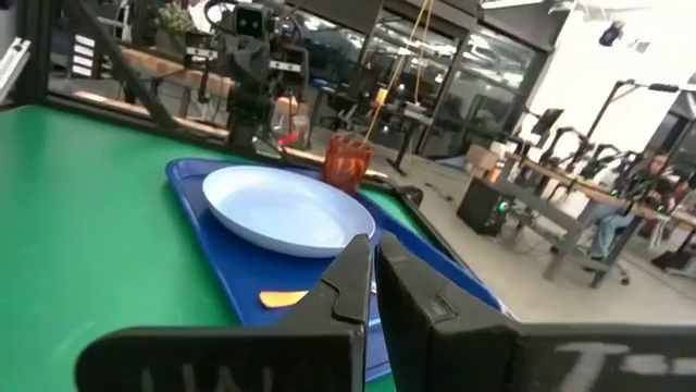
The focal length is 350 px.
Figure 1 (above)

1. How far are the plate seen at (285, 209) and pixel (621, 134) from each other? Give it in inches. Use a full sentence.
Between the plate seen at (285, 209) and pixel (621, 134), the distance is 184.1 in.
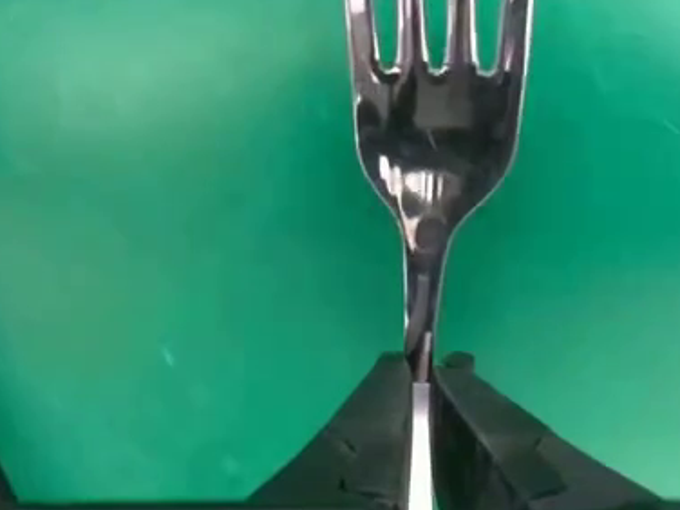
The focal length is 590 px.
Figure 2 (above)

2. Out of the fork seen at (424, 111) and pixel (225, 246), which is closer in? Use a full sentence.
In the comparison between the fork seen at (424, 111) and pixel (225, 246), the closer to the camera is the fork seen at (424, 111).
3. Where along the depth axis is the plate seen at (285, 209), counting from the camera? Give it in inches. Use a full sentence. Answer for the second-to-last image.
The plate seen at (285, 209) has a depth from the camera of 22.0 in.
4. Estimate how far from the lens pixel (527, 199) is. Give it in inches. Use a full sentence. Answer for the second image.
From the look of it, pixel (527, 199) is 4.4 in from the camera.
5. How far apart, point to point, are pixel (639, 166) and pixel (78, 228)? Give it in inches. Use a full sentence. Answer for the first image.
The actual distance between pixel (639, 166) and pixel (78, 228) is close to 159.6 in.
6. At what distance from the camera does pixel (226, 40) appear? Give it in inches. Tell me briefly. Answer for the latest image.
The depth of pixel (226, 40) is 3.8 in.
